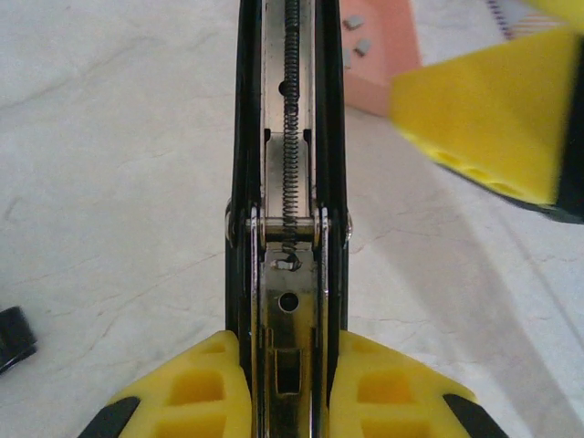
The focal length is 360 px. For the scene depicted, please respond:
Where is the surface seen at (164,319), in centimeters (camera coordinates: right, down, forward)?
(-7.4, 6.0, 21.7)

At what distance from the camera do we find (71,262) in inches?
8.06

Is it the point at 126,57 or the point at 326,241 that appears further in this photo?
the point at 126,57

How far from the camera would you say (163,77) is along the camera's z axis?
27.3 cm

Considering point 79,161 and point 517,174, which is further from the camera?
point 79,161

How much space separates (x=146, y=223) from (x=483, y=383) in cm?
31.1

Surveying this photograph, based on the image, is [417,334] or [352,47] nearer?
[417,334]

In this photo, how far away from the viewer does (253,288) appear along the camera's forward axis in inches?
2.77

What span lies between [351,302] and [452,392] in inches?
8.73

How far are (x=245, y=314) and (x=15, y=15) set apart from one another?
0.29m

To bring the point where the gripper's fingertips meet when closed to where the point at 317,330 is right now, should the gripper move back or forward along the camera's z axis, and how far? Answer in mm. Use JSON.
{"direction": "back", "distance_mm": 18}

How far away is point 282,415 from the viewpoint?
0.243 feet

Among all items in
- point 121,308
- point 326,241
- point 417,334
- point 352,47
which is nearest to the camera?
point 326,241

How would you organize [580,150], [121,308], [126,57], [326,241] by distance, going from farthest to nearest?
[126,57]
[121,308]
[580,150]
[326,241]

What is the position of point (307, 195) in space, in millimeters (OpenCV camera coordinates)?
(4, -5, 73)

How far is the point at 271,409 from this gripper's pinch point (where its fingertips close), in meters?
0.02

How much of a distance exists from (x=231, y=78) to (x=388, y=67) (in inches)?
7.61

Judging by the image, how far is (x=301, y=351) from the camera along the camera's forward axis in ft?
0.24

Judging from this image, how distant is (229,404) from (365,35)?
436mm

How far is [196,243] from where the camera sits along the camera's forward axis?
24.2cm

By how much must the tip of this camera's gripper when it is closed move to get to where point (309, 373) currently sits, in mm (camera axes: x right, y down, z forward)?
(4, -4, -19)

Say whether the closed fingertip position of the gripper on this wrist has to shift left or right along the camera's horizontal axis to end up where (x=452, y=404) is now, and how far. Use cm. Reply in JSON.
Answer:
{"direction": "right", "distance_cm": 2.7}

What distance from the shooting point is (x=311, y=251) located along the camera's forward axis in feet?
0.24

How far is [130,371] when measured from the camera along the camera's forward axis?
0.655ft

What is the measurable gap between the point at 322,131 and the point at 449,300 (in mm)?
306

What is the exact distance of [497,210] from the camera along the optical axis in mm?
413

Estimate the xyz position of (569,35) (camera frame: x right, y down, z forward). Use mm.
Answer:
(87, -57, 109)
